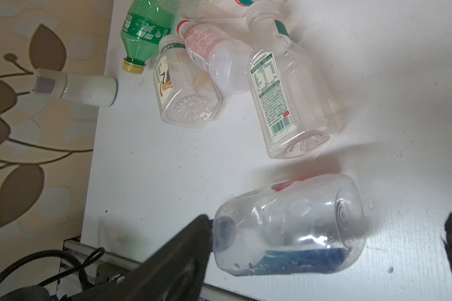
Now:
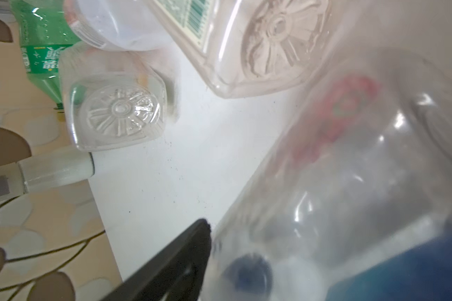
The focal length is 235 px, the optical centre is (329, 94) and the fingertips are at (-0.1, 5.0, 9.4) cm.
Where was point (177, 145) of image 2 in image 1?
[204, 134]
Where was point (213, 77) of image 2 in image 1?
[271, 149]
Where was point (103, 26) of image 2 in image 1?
[219, 76]
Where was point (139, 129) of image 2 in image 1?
[194, 119]
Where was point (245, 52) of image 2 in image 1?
[288, 148]
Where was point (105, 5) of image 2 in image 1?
[228, 72]
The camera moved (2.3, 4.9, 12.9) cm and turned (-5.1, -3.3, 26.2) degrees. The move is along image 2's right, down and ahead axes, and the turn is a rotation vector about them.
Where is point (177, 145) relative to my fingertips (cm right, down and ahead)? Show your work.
Same point in image 1: (204, 134)
Lens distortion: small
Without the rotation = (204, 134) rotated by (5.1, 3.3, -26.2) degrees = (247, 158)
Disparity in x = 247 - 177 = 70 px
Pixels from centre = 247 - 329 = -82 px
Depth = (focal length · move right - pixels from centre · move ahead) / disparity = (235 · 2.3 - (-82) · 12.9) / 70 = (540.5 - (-1057.8)) / 70 = 1598.3 / 70 = 22.8 cm
Right of the camera ≈ -14.8 cm
Down from the camera ≈ 4.7 cm
Offset = (right, down, depth) - fingertips = (-14.8, 4.7, 22.8) - (-0.1, 5.0, 9.4) = (-14.7, -0.3, 13.4) cm
If I closed now, would that point be between the fingertips? no
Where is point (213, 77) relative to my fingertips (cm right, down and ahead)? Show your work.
Same point in image 1: (271, 149)
Lens distortion: small
Without the rotation = (271, 149) rotated by (5.1, 3.3, -26.2) degrees = (310, 144)
Disparity in x = 310 - 213 = 97 px
Pixels from centre = 310 - 329 = -19 px
Depth = (focal length · move right - pixels from centre · move ahead) / disparity = (235 · 2.3 - (-19) · 12.9) / 97 = (540.5 - (-245.1)) / 97 = 785.6 / 97 = 8.1 cm
Right of the camera = (x - centre x) · depth / focal length = (213 - 329) · 8.1 / 235 = -4.0 cm
Down from the camera = (y - centre y) · depth / focal length = (77 - 94) · 8.1 / 235 = -0.6 cm
Offset = (right, down, depth) - fingertips = (-4.0, -0.6, 8.1) - (-0.1, 5.0, 9.4) = (-3.9, -5.6, -1.3) cm
If I closed now, would that point be between the fingertips? no
